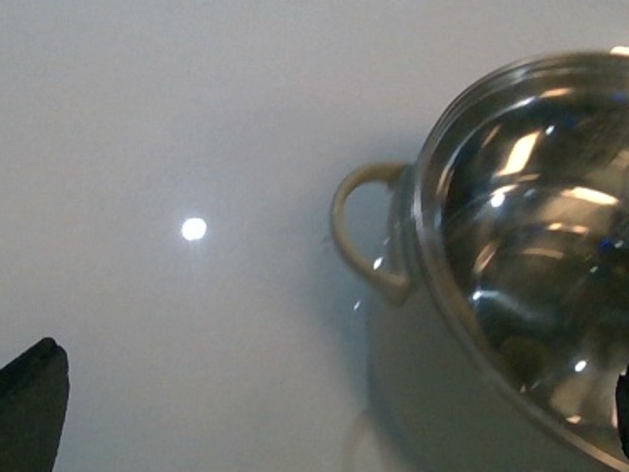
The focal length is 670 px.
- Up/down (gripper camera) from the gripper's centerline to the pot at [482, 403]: down
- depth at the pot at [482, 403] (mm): 278
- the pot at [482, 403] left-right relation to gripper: right
